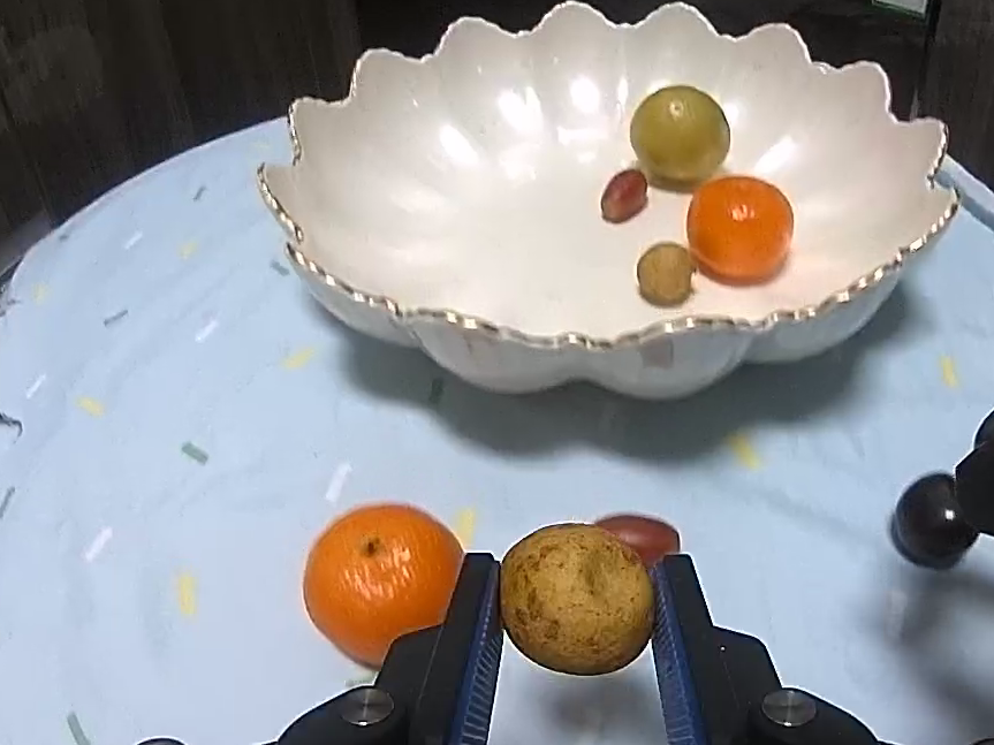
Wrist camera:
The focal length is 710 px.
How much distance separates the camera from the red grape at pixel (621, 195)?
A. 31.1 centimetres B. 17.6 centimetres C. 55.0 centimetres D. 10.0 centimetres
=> A
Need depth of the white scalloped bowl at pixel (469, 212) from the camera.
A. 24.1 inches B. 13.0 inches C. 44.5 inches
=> B
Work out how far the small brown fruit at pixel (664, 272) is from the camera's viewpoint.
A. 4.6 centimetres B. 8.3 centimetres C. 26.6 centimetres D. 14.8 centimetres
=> C
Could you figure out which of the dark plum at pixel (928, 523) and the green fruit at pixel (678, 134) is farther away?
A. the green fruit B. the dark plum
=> A
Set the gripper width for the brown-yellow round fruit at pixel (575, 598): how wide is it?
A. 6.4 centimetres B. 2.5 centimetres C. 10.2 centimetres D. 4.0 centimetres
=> B
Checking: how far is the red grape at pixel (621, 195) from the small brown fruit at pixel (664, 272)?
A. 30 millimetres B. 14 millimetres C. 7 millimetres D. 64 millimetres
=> D
